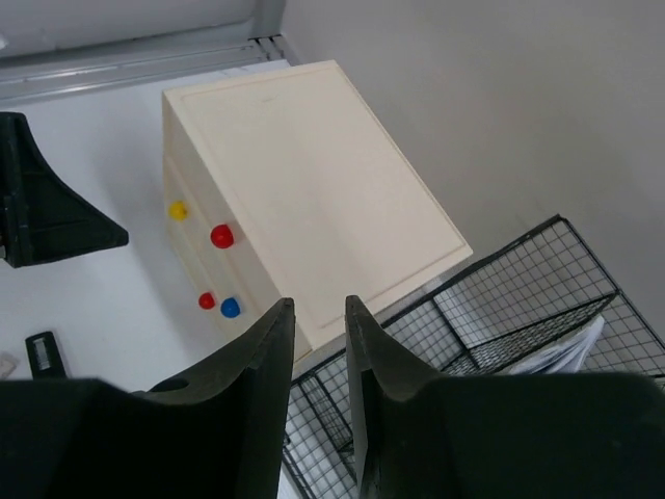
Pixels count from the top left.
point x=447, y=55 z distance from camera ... 507 millimeters.
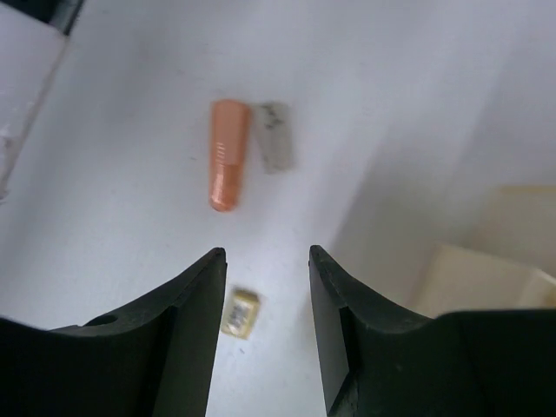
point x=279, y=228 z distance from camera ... 282 millimeters.
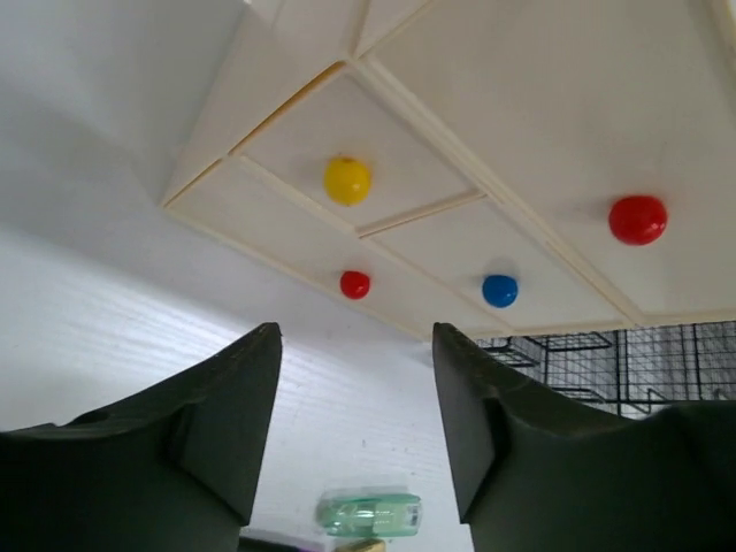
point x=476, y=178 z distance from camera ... 165 millimeters.
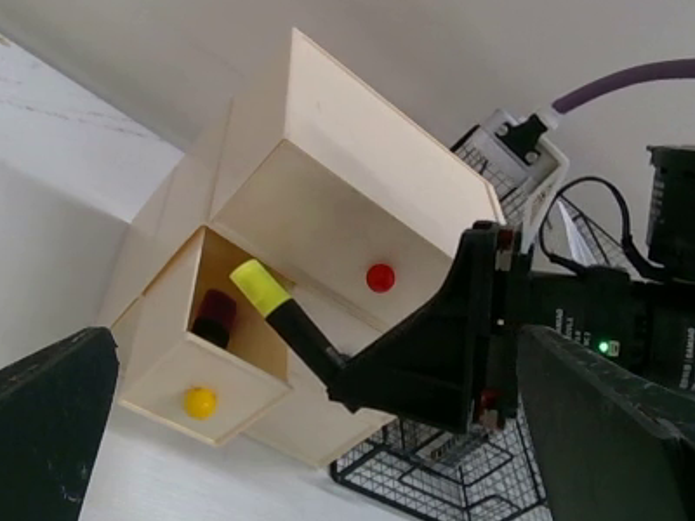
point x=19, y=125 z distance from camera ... 604 millimeters.
